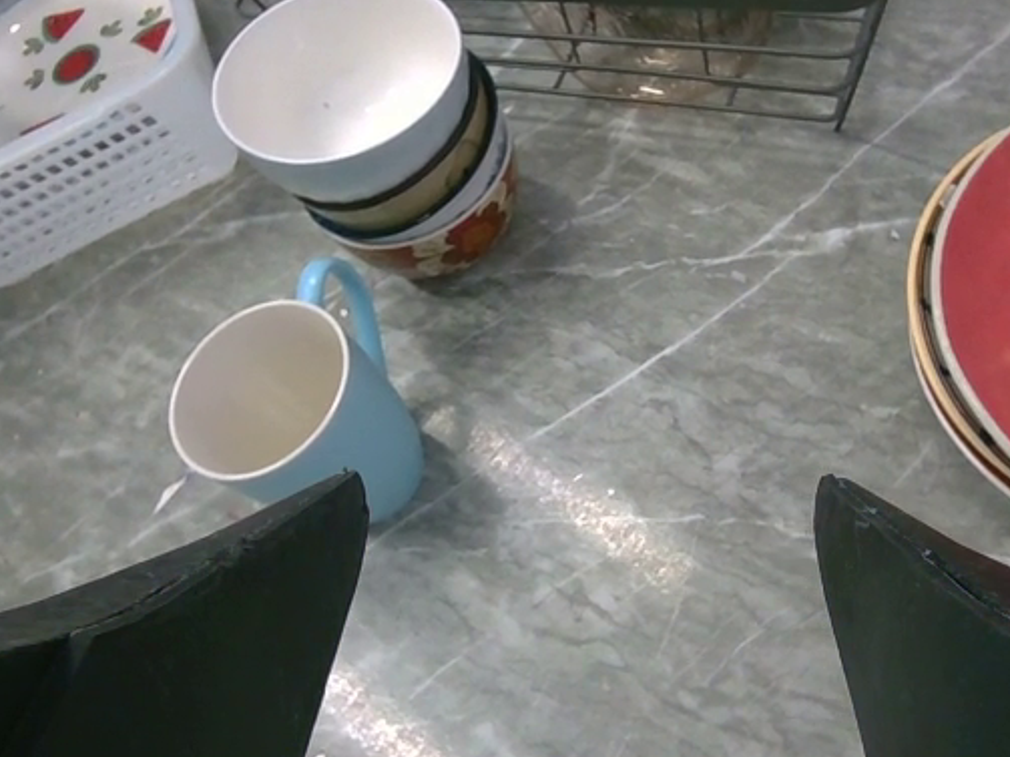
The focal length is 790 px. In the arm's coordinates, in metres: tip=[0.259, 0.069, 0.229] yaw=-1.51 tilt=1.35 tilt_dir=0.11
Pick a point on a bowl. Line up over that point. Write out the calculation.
Bowl: at (342, 91)
Where the gripper would land: (706, 668)
Gap right in the image ≈ -0.156 m
Gap up in the image ≈ 0.258 m
Image right, in the arm's axes = (cos(yaw), sin(yaw)) = (cos(-1.51), sin(-1.51)) = (0.061, -0.998)
Image up, in the arm's axes = (-sin(yaw), cos(yaw)) = (0.998, 0.061)
Move = gap right * image right + gap up * image up = -0.156 * (0.061, -0.998) + 0.258 * (0.998, 0.061) = (0.248, 0.171) m
Goal = tip + move = (0.259, 0.069) + (0.248, 0.171) = (0.507, 0.240) m
Length of the move = sqrt(0.248^2 + 0.171^2) = 0.301 m
Lined up already (within 0.02 m)? 0.301 >= 0.02, so no
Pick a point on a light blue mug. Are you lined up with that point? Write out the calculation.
Light blue mug: at (284, 402)
Where the gripper would land: (706, 668)
Gap right in the image ≈ -0.190 m
Gap up in the image ≈ 0.116 m
Image right, in the arm's axes = (cos(yaw), sin(yaw)) = (cos(-1.51), sin(-1.51)) = (0.061, -0.998)
Image up, in the arm's axes = (-sin(yaw), cos(yaw)) = (0.998, 0.061)
Move = gap right * image right + gap up * image up = -0.190 * (0.061, -0.998) + 0.116 * (0.998, 0.061) = (0.104, 0.197) m
Goal = tip + move = (0.259, 0.069) + (0.104, 0.197) = (0.363, 0.266) m
Length of the move = sqrt(0.104^2 + 0.197^2) = 0.223 m
Lined up (within 0.02 m)? 0.223 >= 0.02, so no
